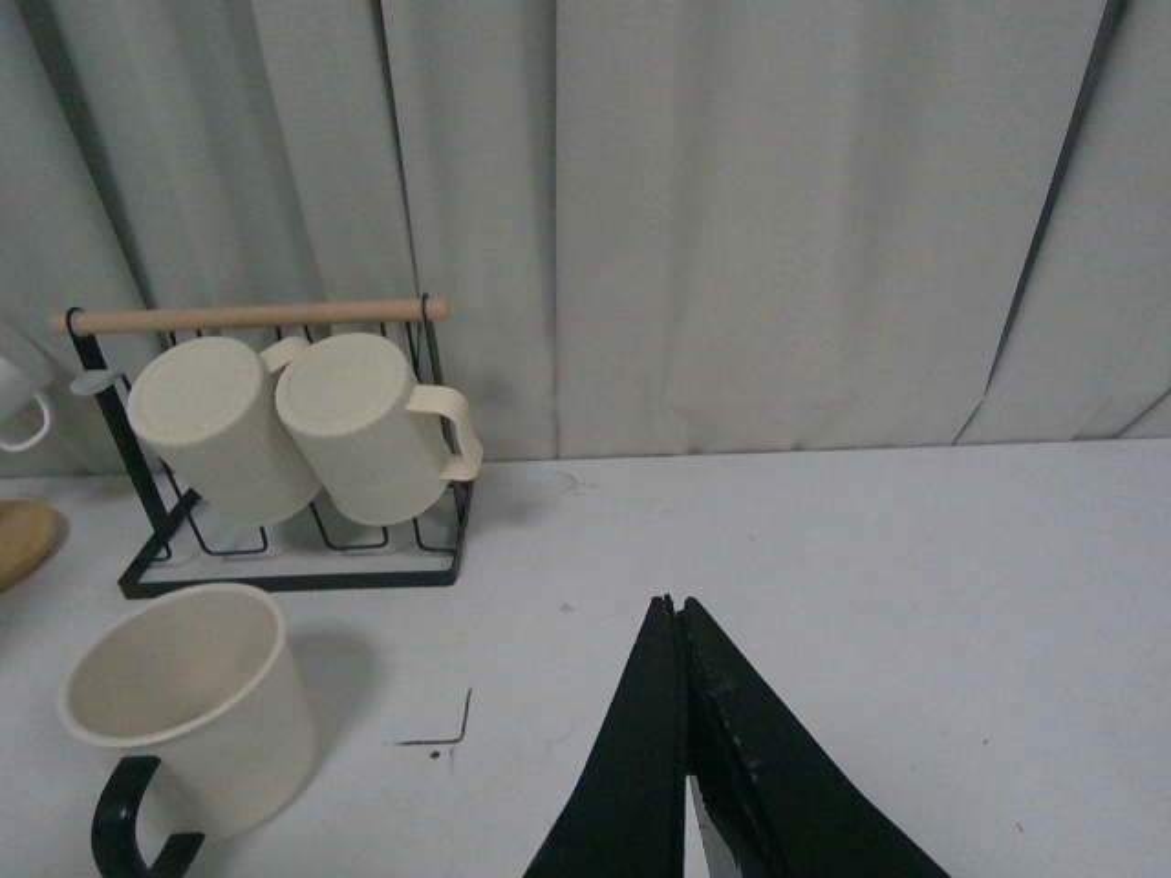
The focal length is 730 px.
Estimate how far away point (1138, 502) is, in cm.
56.0
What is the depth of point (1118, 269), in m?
0.506
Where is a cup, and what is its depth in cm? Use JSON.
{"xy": [182, 703], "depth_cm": 37.5}
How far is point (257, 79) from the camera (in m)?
0.431
